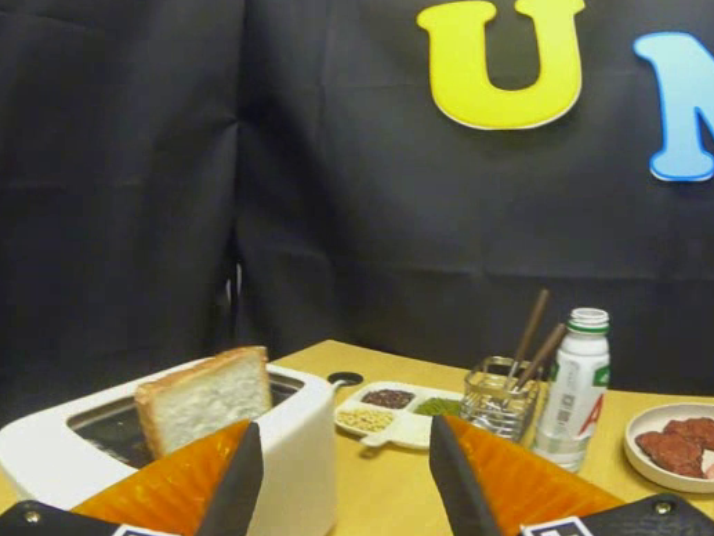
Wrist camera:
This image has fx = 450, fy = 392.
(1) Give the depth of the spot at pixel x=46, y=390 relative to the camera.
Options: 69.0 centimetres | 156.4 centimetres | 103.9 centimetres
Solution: 69.0 centimetres
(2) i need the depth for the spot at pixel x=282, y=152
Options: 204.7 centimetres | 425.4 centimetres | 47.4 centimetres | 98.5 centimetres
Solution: 98.5 centimetres
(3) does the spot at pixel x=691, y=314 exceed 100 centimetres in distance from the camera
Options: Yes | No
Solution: No
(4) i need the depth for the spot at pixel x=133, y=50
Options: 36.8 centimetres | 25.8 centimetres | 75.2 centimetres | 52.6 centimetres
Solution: 75.2 centimetres
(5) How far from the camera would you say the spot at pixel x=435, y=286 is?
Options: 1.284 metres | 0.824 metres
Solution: 0.824 metres
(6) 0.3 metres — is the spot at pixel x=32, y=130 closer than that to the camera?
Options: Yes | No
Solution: No
